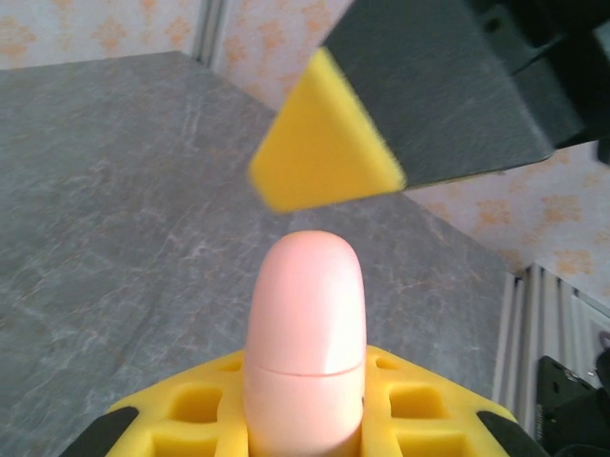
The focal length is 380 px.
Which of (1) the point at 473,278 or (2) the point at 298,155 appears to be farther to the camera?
(1) the point at 473,278

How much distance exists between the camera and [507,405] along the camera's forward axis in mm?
398

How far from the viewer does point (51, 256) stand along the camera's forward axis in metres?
0.32

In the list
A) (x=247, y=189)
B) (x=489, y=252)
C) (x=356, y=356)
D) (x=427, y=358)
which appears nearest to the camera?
(x=356, y=356)

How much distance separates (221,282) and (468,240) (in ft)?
1.38

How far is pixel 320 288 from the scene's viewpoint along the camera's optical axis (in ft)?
0.20

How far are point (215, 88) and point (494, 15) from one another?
25.18 inches

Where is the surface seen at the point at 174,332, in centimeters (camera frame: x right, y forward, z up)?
(-10.5, 31.2, -8.6)

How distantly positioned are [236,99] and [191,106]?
10.0 cm

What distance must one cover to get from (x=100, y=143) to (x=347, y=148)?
0.45m

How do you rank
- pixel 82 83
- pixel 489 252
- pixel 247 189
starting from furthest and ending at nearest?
pixel 489 252
pixel 82 83
pixel 247 189

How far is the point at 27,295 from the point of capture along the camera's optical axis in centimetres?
28.9

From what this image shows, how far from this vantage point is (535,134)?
0.264 feet

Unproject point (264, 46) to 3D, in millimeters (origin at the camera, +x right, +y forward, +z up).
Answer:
(-67, 700, 344)

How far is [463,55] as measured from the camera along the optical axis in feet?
0.26

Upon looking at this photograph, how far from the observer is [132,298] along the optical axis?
1.049 feet

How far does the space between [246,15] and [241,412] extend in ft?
2.52

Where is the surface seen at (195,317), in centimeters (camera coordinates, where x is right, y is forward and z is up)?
(-9.2, 32.9, -7.8)

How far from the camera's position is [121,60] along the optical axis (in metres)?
0.61

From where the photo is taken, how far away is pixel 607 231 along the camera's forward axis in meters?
0.55

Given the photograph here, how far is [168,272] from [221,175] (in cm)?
17.7

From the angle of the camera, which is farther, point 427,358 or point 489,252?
point 489,252

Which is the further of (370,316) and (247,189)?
(247,189)
